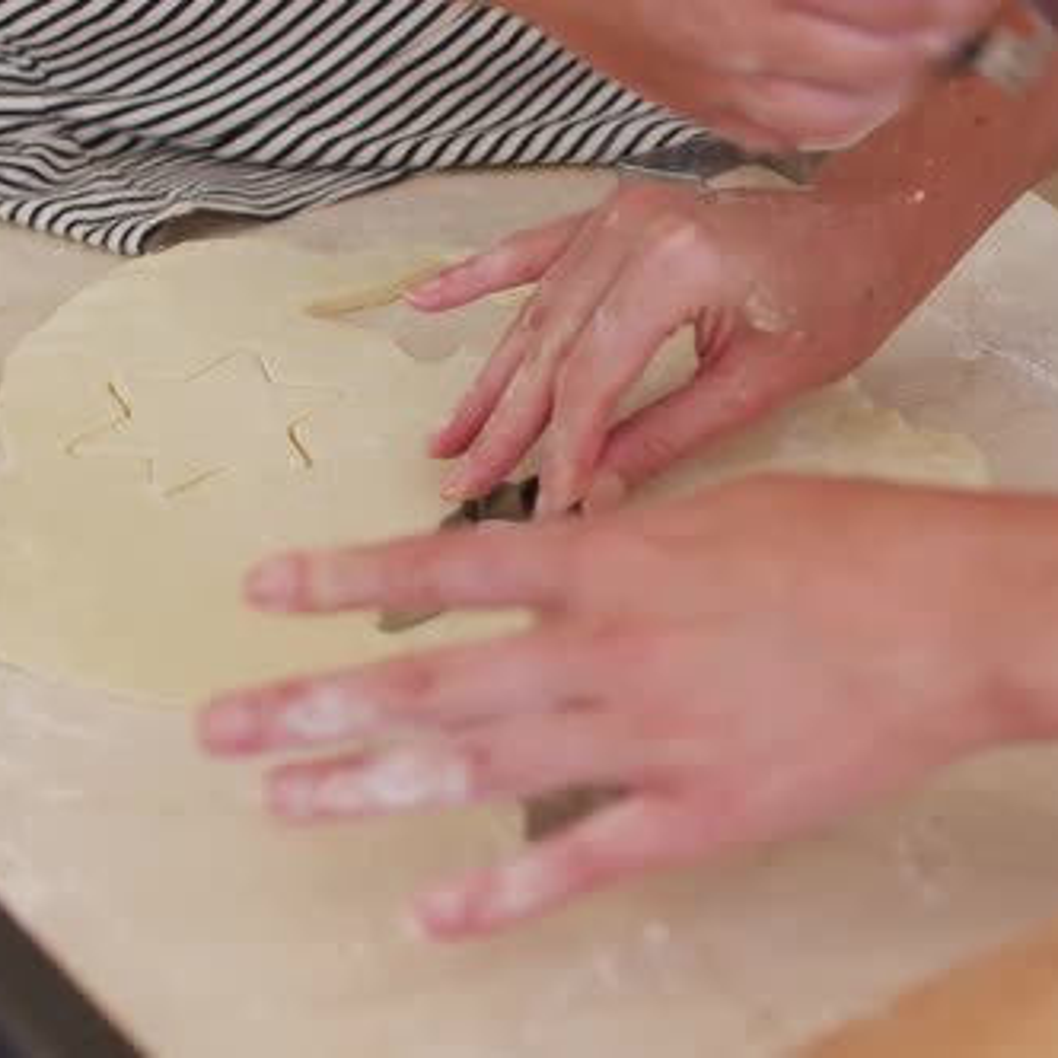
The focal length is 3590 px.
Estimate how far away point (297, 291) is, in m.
1.080
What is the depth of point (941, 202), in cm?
103.1
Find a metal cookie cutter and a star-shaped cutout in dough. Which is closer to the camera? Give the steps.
Metal cookie cutter: pixel (715, 164), depth ~ 114.4 cm
Star-shaped cutout in dough: pixel (208, 422), depth ~ 102.4 cm
Depths: 102.4 < 114.4
Answer: star-shaped cutout in dough
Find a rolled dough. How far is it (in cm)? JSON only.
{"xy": [256, 470], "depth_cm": 100.5}
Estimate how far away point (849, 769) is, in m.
0.803
